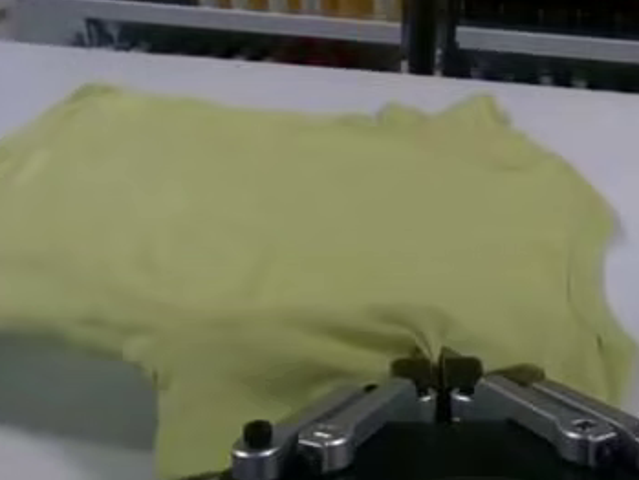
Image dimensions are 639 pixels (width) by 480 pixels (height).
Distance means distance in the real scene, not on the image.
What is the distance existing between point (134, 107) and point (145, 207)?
0.643 feet

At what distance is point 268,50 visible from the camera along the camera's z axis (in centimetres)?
146.0

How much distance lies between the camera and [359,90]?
65.6 cm

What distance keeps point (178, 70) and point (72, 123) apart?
0.166m

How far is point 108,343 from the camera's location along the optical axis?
0.324 metres

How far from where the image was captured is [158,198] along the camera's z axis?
476 millimetres

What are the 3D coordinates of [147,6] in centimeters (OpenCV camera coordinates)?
(-33.4, -46.4, 127.3)

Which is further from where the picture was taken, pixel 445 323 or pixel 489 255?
pixel 489 255

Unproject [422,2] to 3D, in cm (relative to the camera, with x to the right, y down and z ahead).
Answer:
(18.0, -41.3, 103.8)

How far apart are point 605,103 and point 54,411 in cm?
57.2

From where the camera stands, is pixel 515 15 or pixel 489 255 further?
pixel 515 15

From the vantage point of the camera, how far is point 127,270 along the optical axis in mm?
400

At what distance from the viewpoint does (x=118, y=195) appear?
483 millimetres

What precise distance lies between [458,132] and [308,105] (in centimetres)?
16.1

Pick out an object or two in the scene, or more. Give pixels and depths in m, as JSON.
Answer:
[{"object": "shirt", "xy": [251, 229], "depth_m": 0.433}]

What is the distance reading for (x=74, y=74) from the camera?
718 mm

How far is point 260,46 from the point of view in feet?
4.845

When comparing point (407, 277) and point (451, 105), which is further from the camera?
point (451, 105)
